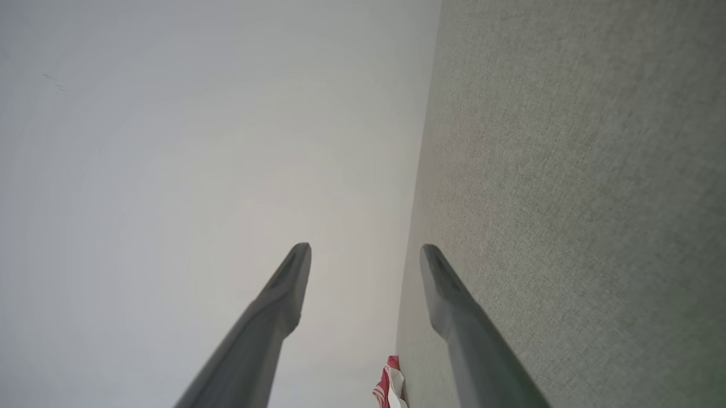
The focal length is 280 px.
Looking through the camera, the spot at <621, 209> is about 107 millimetres away.
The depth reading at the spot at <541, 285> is 153 millimetres.
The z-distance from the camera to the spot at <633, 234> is 103 millimetres.
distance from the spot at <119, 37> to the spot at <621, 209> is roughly 615 millimetres
